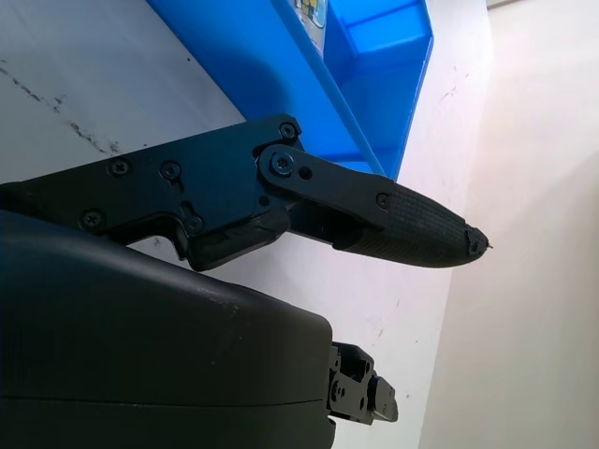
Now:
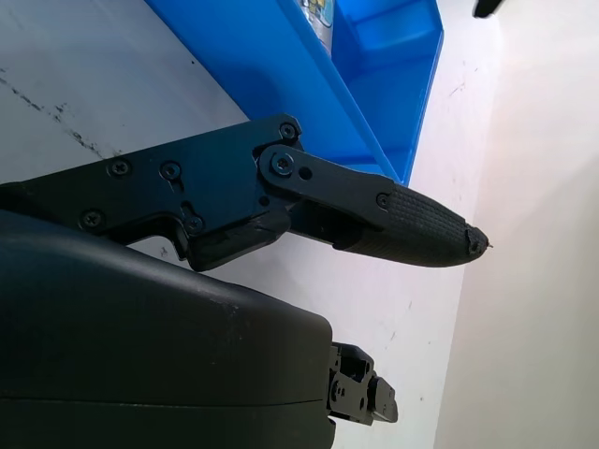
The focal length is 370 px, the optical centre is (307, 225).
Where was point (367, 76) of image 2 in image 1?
[359, 78]
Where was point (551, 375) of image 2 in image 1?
[535, 375]
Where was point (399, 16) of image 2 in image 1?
[390, 20]
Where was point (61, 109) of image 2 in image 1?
[60, 101]
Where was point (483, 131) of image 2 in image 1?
[473, 135]
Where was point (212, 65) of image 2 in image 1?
[208, 62]
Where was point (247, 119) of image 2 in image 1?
[244, 118]
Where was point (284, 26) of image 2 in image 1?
[279, 27]
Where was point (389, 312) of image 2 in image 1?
[377, 310]
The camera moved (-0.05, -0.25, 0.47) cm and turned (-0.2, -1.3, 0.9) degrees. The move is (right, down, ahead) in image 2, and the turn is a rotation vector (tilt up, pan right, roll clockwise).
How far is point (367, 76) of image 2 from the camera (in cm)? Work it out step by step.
In image 1: (359, 78)
Lens distortion: small
Corrected for the turn = (359, 78) rotated by (0.2, 1.3, -0.9) degrees = (365, 75)
Parallax in x = 365 - 367 = -2 px, too small to triangulate
Estimated depth ≈ 24.8 cm
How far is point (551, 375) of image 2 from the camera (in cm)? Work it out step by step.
In image 1: (535, 375)
Lens distortion: small
Corrected for the turn = (535, 375) rotated by (0.2, 1.3, -0.9) degrees = (549, 372)
Parallax in y = 372 - 375 = -3 px, too small to triangulate
Estimated depth ≈ 47.0 cm
